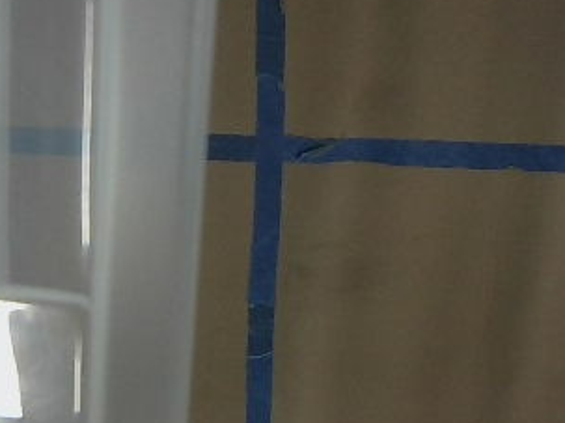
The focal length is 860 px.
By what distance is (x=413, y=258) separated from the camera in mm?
320

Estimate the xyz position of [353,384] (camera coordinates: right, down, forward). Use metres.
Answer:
(0.028, 0.068, 0.340)

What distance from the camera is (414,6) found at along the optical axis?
286 mm

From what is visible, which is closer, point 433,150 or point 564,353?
point 433,150

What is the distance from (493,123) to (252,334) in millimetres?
120

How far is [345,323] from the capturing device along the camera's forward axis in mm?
330

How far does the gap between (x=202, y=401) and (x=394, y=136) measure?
13.1cm

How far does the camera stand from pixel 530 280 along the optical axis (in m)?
0.322

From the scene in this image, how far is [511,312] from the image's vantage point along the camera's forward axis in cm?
32.7

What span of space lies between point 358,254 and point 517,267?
0.059m

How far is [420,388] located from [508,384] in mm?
34

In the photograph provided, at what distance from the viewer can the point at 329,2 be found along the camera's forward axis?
0.941ft

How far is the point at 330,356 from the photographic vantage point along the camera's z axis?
1.101 feet

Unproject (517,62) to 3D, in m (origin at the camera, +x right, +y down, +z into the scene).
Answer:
(0.080, -0.051, 0.292)

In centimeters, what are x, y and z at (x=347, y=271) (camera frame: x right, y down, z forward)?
(2.4, 2.2, 32.2)

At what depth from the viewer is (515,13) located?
286mm

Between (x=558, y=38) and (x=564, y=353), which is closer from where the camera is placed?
(x=558, y=38)

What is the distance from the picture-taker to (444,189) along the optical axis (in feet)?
1.015

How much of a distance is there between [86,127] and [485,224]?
0.147 metres

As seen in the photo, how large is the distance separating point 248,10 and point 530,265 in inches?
5.47
